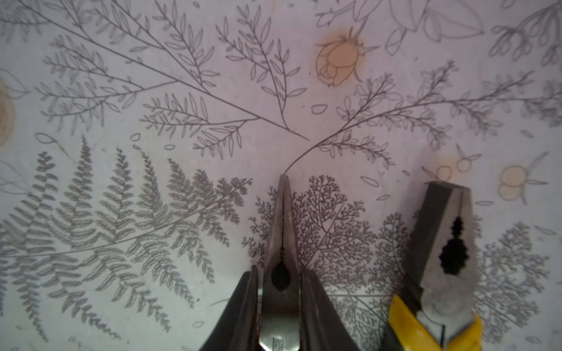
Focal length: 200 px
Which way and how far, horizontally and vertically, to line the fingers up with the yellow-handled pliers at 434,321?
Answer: right by 7 centimetres and down by 0 centimetres
